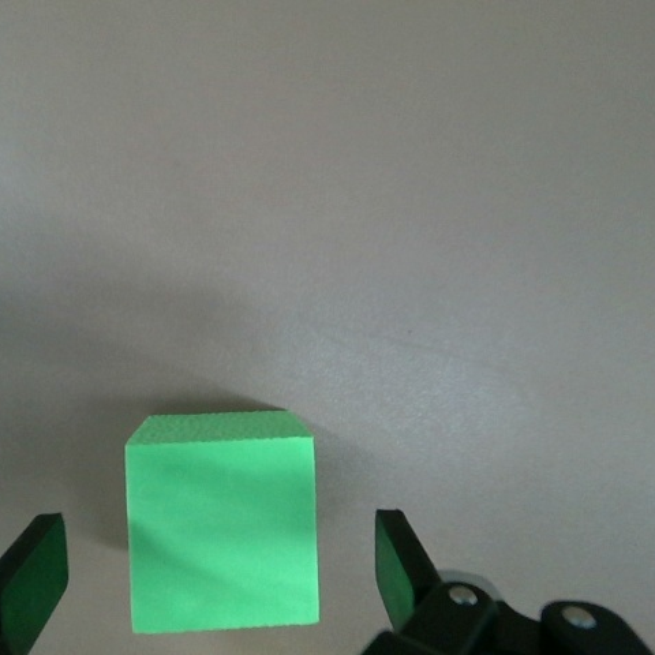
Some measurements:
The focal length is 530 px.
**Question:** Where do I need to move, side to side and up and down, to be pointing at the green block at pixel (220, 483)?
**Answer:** left by 0 mm, up by 10 mm

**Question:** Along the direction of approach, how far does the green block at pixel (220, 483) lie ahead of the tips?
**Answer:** roughly 6 mm

